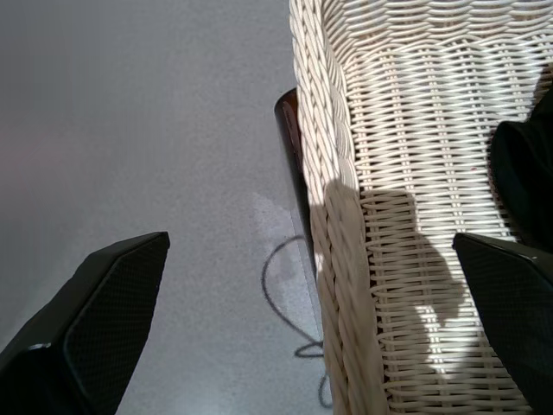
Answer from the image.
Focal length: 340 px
Of the spot at <254, 376> and the spot at <60, 60>, the camera is closer to the spot at <254, 376>.
Of the spot at <179, 344> and the spot at <441, 102>, the camera is closer to the spot at <441, 102>.
Of the spot at <535, 21> and the spot at <224, 46>, the camera is closer to the spot at <535, 21>.
